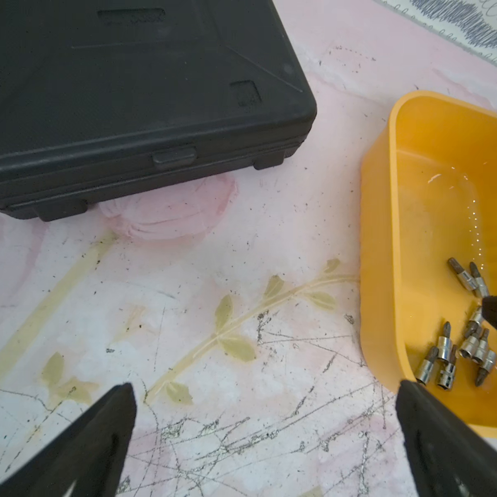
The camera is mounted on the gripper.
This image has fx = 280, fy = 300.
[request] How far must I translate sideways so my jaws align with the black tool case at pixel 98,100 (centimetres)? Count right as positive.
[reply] -10.1
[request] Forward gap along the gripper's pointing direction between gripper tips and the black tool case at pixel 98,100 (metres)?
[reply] 0.124
